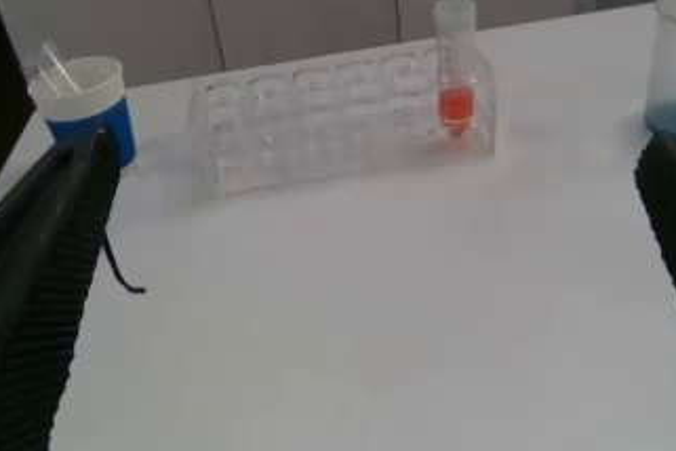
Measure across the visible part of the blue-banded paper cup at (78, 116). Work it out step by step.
True size ≈ 6.5 cm
Edge pixels: (46, 122), (127, 108)
Apparent size = √((127 − 46)² + (122 − 108)²) = 82 px
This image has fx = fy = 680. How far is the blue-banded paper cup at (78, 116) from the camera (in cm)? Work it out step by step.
Depth = focal length × true size / apparent size = 680 × 6.5 / 82 = 53.9 cm
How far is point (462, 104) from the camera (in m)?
0.530
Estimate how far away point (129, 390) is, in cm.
40.2
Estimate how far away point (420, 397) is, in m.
0.371
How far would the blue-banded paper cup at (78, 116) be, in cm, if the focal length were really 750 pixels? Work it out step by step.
Depth = focal length × true size / apparent size = 750 × 6.5 / 82 = 59.5 cm
